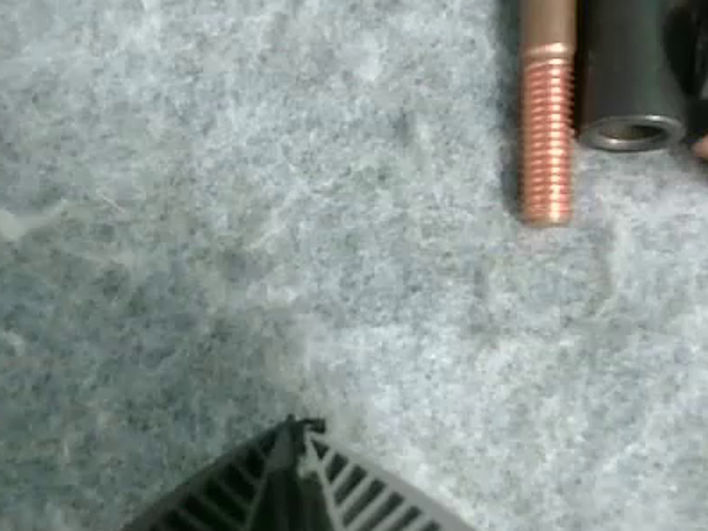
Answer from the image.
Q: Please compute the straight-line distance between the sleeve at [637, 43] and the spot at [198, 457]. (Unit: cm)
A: That's roughly 9.8 cm.
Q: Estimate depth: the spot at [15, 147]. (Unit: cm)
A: 13.2 cm, roughly.
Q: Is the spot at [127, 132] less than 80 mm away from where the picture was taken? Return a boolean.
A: False
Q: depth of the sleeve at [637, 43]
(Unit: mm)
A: Roughly 135 mm.
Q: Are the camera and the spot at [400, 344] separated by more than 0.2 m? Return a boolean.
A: False
